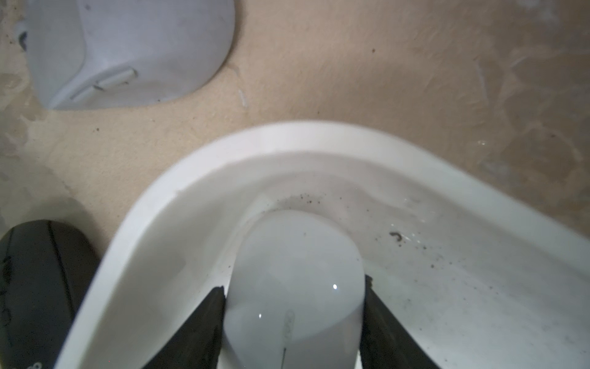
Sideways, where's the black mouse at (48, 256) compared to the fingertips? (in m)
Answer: 0.125 metres left, more or less.
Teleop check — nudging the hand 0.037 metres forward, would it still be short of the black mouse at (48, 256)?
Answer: Nope
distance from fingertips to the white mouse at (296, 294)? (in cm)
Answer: The gap is 2.6 centimetres.
